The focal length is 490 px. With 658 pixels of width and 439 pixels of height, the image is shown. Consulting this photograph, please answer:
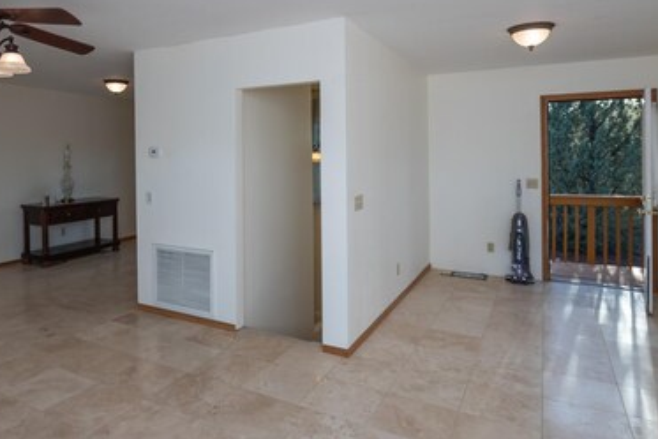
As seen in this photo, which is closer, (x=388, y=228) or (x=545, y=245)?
(x=388, y=228)

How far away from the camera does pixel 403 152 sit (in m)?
5.10

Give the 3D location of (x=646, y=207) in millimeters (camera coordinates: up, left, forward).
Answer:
(129, -2788, 4855)

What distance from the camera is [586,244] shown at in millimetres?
6527

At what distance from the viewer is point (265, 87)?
3864 mm

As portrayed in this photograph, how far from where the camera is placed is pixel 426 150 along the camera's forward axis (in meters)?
6.21

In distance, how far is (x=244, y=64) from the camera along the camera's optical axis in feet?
12.5

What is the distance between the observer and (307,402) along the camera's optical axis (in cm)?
300

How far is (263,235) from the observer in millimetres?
4593

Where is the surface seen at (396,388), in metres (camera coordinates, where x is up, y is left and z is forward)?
(-1.07, -0.40, 3.24)

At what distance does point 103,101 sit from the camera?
741 cm

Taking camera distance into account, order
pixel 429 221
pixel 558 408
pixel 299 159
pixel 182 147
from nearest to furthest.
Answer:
pixel 558 408
pixel 182 147
pixel 299 159
pixel 429 221

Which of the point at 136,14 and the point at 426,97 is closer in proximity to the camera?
the point at 136,14

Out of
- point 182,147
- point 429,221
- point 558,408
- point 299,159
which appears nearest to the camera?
point 558,408

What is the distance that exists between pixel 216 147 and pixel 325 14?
4.64 feet

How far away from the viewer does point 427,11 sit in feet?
11.2

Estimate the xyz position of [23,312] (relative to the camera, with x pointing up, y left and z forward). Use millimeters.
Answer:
(-901, 2933, 4317)

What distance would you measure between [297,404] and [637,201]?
4.88 m

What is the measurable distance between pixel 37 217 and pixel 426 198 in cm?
513

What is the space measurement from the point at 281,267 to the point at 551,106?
395 cm

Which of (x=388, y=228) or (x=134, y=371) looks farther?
(x=388, y=228)

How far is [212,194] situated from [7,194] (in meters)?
3.96

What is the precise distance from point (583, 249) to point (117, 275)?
19.3ft
